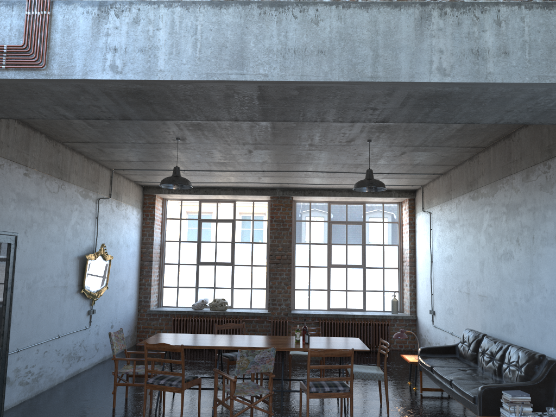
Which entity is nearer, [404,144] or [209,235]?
[404,144]

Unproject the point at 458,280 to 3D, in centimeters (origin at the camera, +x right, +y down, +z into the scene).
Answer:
(329, 132, 879)

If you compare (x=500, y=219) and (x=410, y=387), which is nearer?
(x=500, y=219)

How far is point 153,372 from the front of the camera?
6.06m

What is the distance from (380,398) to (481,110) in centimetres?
450

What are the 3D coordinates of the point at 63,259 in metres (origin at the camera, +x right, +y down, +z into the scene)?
(-3.54, 0.84, 7.93)

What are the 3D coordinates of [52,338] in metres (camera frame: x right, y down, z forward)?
(-3.55, 2.05, 7.60)

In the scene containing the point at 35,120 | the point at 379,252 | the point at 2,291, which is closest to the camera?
the point at 2,291

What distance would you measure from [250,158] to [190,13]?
16.2 ft

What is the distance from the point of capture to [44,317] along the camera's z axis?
7.37m

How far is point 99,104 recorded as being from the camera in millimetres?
4448

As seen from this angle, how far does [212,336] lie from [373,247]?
21.3 ft

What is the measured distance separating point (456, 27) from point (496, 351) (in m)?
4.37

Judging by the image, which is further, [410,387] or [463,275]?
[463,275]

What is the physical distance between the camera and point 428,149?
783cm

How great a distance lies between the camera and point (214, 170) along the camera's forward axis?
9884 millimetres

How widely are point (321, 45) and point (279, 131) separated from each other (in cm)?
315

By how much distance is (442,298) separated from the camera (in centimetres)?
971

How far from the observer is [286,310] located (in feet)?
38.7

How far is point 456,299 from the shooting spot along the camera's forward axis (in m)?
8.86

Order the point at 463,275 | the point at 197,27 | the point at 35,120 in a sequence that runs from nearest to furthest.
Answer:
the point at 197,27
the point at 35,120
the point at 463,275

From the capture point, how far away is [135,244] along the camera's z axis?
457 inches

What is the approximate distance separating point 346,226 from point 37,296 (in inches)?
307
